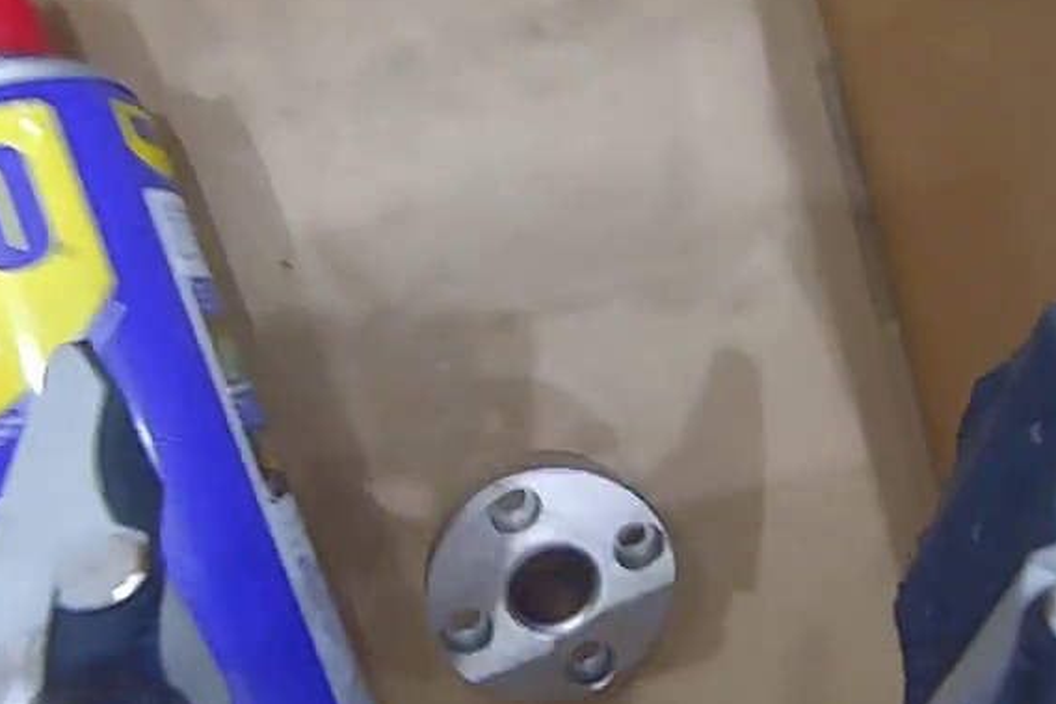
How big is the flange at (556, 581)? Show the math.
Real size ≈ 6.0 cm
Endpoints: (426, 581), (675, 581)
Apparent size = 675 − 426 = 249 px
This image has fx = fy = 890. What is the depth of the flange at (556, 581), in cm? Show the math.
Depth = focal length × real size / apparent size = 890 × 6.0 / 249 = 21.4 cm
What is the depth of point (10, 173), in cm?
15.5
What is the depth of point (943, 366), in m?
0.196
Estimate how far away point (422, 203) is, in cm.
21.2
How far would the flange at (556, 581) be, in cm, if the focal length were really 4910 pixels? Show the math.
Depth = focal length × real size / apparent size = 4910 × 6.0 / 249 = 118.3 cm
